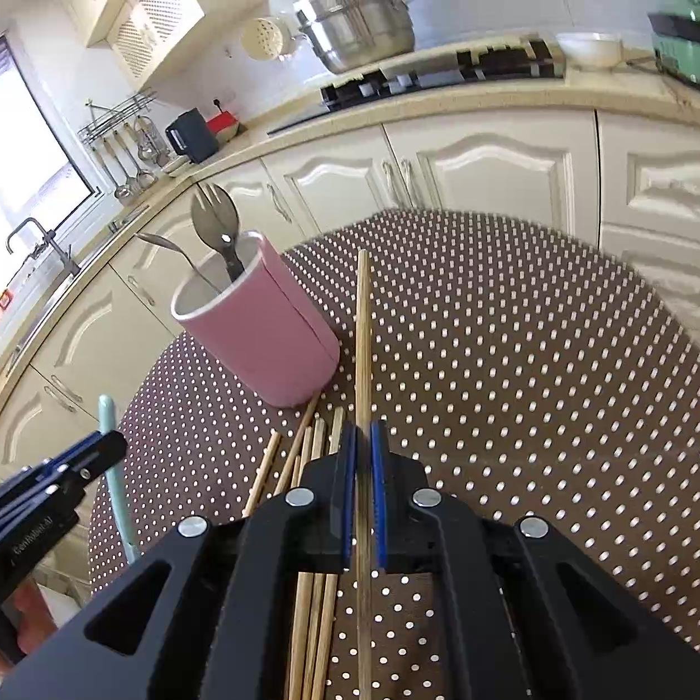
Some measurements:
**Question:** Measuring how far the pale blue utensil at <126, 528> is from the pink cup at <260, 326>, with the tape's end hooked on the pink cup at <260, 326>, which way does the tape run across the photo: left or right?
**Answer:** left

**Question:** In a mirror-image copy of the picture, is the pale blue utensil at <126, 528> farther left than the pink cup at <260, 326>?
**Answer:** no

**Question:** Ranked by vertical place in the image, with rank 1 nearest the top edge, which of the long bamboo chopstick at <362, 354> or the pale blue utensil at <126, 528> has the higher-numbered rank?
**Answer:** the pale blue utensil

